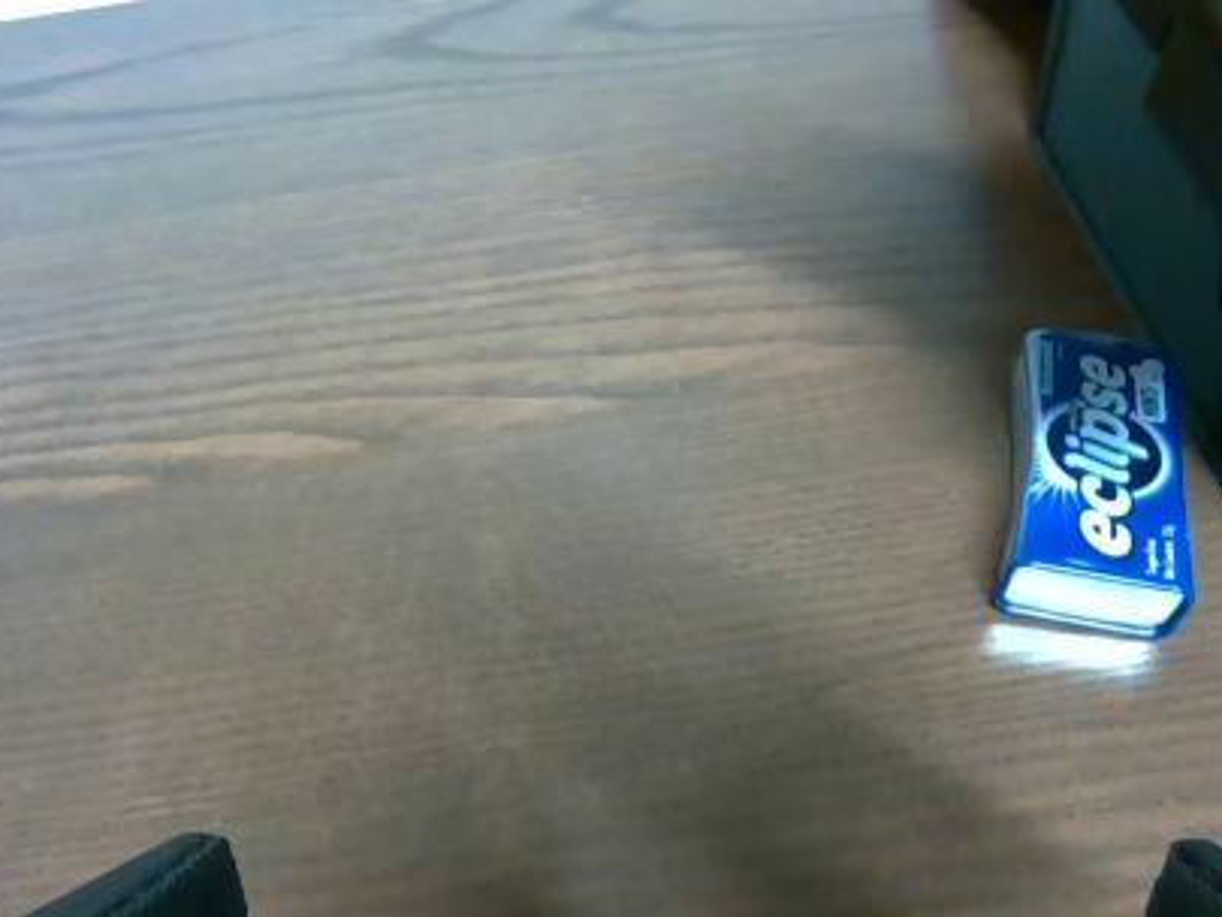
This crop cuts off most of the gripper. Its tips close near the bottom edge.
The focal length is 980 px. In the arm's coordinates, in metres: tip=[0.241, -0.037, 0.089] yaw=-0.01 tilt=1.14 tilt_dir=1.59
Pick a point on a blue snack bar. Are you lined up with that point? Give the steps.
Blue snack bar: pixel (1096, 571)
Going straight down, the gripper lands: below the image
Gap right in the image ≈ 0.084 m
Gap up in the image ≈ 0.096 m
Image right, in the arm's axes = (cos(yaw), sin(yaw)) = (cos(-0.01), sin(-0.01)) = (1.000, -0.010)
Image up, in the arm's axes = (-sin(yaw), cos(yaw)) = (0.010, 1.000)
Move = gap right × image right + gap up × image up = 0.084 × (1.000, -0.010) + 0.096 × (0.010, 1.000) = (0.085, 0.095) m
Goal = tip + move = (0.241, -0.037) + (0.085, 0.095) = (0.326, 0.058) m
Distance to move = √(0.085² + 0.095²) = 0.127 m
Lined up (within 0.02 m)? 0.127 ≥ 0.02, so no
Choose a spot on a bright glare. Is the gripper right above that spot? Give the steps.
Bright glare: pixel (1036, 647)
Going straight down, the gripper lands: below the image
Gap right in the image ≈ 0.075 m
Gap up in the image ≈ 0.093 m
Image right, in the arm's axes = (cos(yaw), sin(yaw)) = (cos(-0.01), sin(-0.01)) = (1.000, -0.010)
Image up, in the arm's axes = (-sin(yaw), cos(yaw)) = (0.010, 1.000)
Move = gap right × image right + gap up × image up = 0.075 × (1.000, -0.010) + 0.093 × (0.010, 1.000) = (0.076, 0.092) m
Goal = tip + move = (0.241, -0.037) + (0.076, 0.092) = (0.317, 0.055) m
Distance to move = √(0.076² + 0.092²) = 0.119 m
Lined up (within 0.02 m)? 0.119 ≥ 0.02, so no
